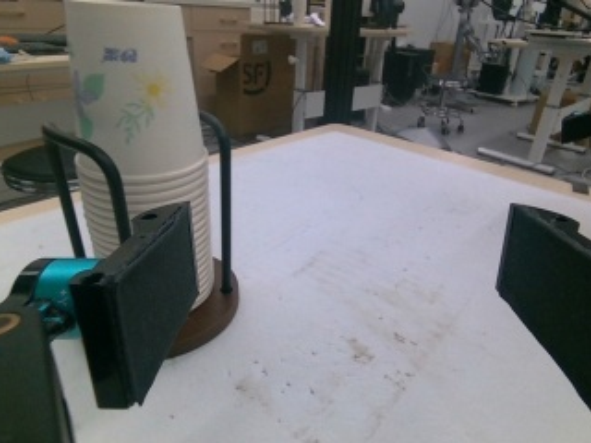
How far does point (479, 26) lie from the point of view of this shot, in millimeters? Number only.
4204
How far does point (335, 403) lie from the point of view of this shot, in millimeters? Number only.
217
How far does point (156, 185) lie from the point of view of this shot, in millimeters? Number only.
212
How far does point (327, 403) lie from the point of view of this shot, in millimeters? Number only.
217
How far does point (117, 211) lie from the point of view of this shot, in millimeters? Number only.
194
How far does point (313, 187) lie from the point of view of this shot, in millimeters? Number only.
479
